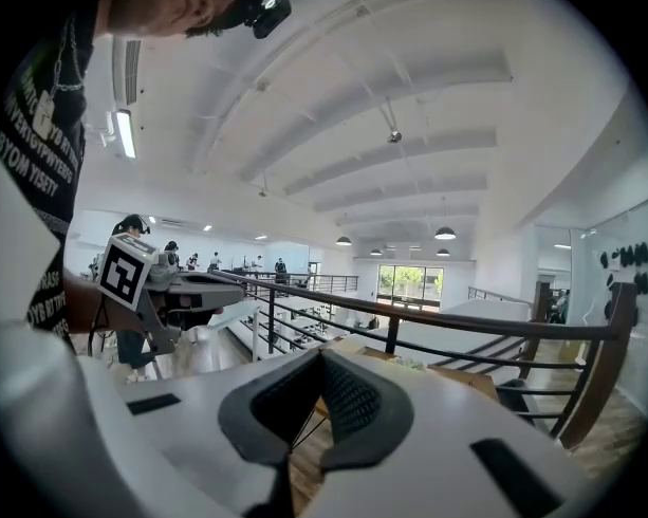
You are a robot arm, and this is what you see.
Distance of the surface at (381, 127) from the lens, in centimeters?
~235.2 cm

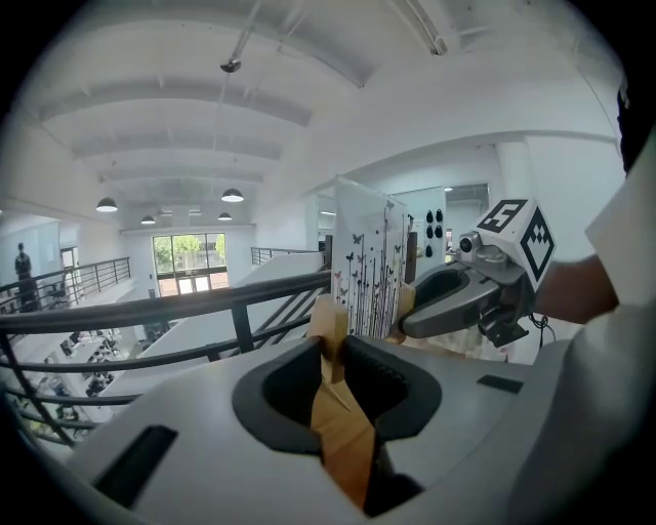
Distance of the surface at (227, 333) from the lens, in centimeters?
~165.9 cm

